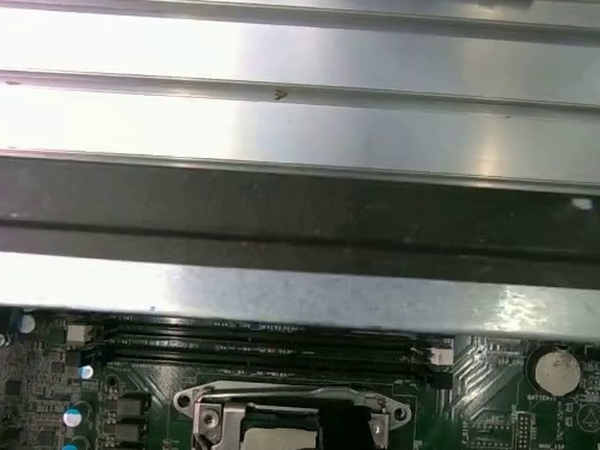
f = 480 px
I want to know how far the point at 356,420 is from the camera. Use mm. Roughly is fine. 135 mm.
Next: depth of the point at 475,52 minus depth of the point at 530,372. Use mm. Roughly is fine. 39 mm.
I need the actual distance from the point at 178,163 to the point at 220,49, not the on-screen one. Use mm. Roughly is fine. 61 mm.
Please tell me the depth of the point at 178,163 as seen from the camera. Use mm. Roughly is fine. 242 mm.
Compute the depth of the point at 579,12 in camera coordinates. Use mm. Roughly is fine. 239 mm.
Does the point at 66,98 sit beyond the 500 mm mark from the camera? No.
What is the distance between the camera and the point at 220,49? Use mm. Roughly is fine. 242 mm.
